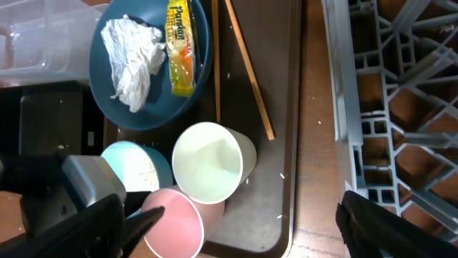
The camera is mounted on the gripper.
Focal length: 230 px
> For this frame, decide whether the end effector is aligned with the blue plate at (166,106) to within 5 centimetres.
nope
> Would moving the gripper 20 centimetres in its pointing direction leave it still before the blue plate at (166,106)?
yep
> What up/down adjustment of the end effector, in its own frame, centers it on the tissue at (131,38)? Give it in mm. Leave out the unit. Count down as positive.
-50
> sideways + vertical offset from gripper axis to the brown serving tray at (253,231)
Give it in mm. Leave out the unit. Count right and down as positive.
32, 164
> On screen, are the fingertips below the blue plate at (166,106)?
yep
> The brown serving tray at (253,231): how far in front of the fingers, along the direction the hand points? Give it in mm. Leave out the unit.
135
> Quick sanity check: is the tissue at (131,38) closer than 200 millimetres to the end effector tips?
nope
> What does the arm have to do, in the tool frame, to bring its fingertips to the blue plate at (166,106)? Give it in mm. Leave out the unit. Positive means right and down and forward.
-88, 38, 241
